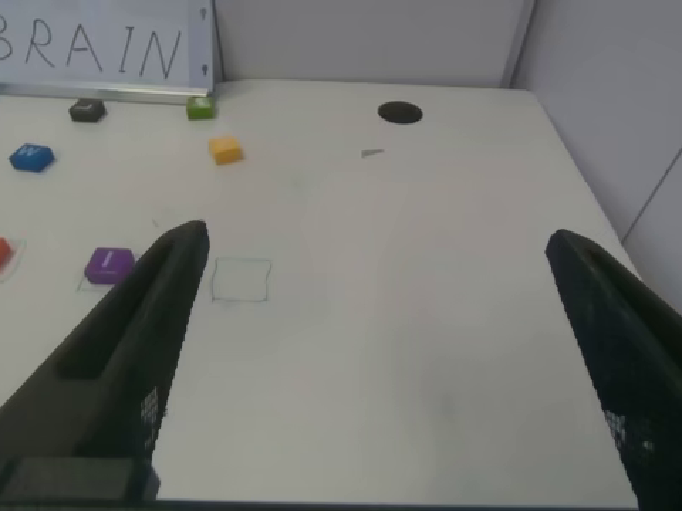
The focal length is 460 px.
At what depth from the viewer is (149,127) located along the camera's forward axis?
22.14 inches

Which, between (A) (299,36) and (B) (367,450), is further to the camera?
(A) (299,36)

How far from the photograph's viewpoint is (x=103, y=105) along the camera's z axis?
57.2 centimetres

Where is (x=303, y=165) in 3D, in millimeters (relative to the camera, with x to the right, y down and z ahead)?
(-42, -101, 519)

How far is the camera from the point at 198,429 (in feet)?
1.004

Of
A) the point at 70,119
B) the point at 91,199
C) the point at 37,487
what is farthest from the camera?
the point at 70,119

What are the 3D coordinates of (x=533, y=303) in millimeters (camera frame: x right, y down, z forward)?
(165, 41, 393)

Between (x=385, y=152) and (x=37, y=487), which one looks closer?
(x=37, y=487)

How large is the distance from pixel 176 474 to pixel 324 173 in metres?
0.331

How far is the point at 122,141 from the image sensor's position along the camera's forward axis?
1.766 feet

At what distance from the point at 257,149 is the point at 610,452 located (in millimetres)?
443

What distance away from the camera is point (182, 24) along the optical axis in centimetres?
57.6

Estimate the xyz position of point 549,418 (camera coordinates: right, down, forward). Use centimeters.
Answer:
(14.6, 11.4, 32.0)

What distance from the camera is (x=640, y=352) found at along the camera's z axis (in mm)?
87

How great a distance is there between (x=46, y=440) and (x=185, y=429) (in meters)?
0.264

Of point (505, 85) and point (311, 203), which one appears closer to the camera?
point (311, 203)

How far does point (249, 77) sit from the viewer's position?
65.8 centimetres

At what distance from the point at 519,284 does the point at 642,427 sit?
0.337m

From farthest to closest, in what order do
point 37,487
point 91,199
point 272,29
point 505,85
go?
point 505,85 → point 272,29 → point 91,199 → point 37,487

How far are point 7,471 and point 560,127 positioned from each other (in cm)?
65.9

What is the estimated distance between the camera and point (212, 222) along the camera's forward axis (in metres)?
0.449

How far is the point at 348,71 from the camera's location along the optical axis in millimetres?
656

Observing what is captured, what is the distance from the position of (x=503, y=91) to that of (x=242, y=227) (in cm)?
44.9
